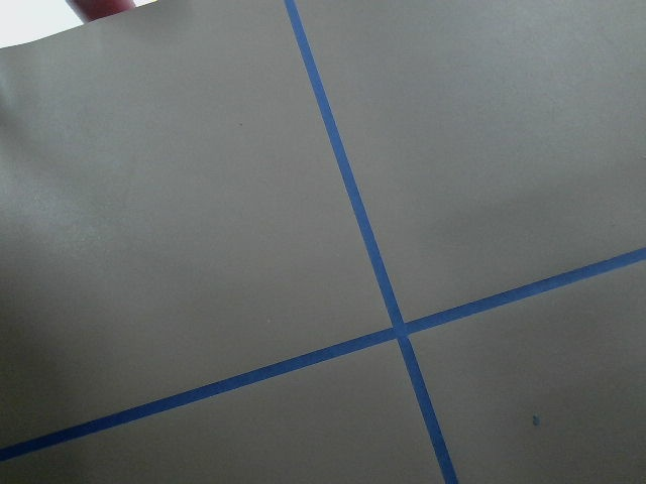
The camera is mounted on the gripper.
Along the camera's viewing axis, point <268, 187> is 435 millimetres out.
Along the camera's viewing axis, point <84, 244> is 435 millimetres out.
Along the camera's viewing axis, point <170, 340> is 409 millimetres out.
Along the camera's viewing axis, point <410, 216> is 419 millimetres out.
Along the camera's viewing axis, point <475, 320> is 395 millimetres out.
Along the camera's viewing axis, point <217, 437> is 388 millimetres out.
